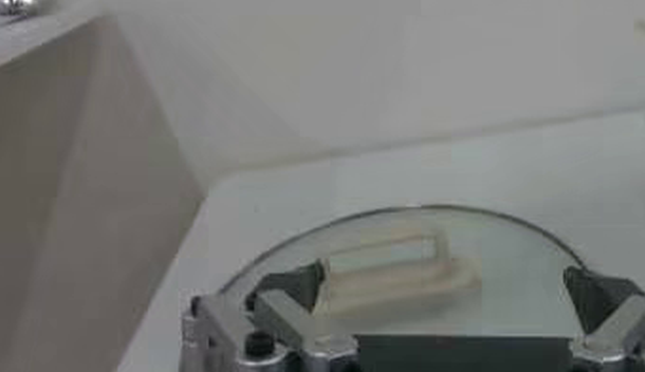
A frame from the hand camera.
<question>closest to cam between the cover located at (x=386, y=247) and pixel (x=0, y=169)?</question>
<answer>cover located at (x=386, y=247)</answer>
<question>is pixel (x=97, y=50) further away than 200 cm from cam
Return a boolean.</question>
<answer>False</answer>
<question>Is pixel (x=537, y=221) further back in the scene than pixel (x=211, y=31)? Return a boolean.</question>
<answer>False</answer>
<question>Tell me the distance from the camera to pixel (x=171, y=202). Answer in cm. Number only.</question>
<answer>74.5</answer>
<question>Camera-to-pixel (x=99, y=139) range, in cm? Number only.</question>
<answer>71.8</answer>
